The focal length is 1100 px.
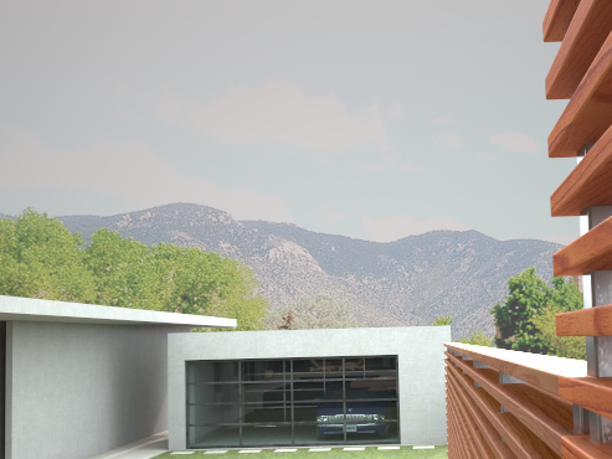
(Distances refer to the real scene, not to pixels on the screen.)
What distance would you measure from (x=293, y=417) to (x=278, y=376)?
1036 mm

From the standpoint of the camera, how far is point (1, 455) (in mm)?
21154

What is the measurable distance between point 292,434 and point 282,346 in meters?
2.10

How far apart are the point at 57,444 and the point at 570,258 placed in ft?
75.3

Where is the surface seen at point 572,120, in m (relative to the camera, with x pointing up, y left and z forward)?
(0.13, -0.32, 1.30)

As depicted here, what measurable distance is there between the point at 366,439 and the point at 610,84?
25.5m

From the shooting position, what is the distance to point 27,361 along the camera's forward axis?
2167cm

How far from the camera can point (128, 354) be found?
28788 millimetres

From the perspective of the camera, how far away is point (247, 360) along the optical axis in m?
26.5

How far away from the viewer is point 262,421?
2638cm

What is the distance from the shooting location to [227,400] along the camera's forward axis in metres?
26.5

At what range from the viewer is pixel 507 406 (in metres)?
2.57

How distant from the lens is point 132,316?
77.5 feet

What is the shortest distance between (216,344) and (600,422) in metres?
25.4

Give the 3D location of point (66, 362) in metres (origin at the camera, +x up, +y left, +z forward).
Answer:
(-2.86, 5.12, 23.92)

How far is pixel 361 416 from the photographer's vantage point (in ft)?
85.7

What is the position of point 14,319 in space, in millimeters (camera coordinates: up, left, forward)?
(-1650, 5331, 20521)
